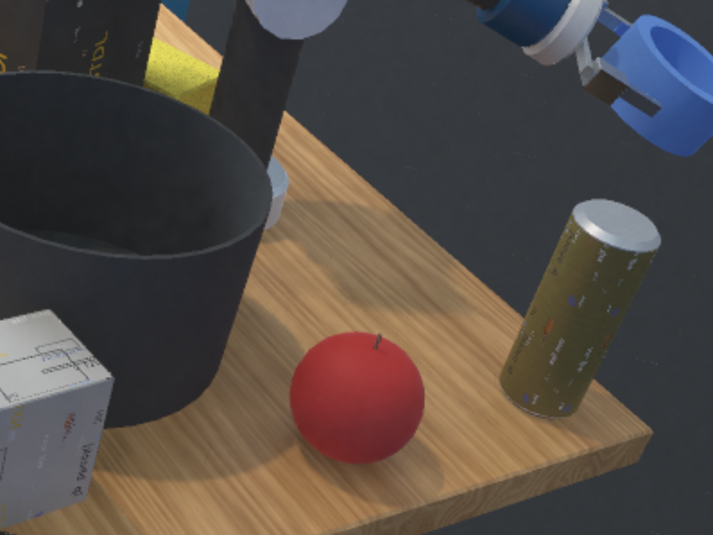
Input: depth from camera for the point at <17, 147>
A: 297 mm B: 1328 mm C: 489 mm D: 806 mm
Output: D
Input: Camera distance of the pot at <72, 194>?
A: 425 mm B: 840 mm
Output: B
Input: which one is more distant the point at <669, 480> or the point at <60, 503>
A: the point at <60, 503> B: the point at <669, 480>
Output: B
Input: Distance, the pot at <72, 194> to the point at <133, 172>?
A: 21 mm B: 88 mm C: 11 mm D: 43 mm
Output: D
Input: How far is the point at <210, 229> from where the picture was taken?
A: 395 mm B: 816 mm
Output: B
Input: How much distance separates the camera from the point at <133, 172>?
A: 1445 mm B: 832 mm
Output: B
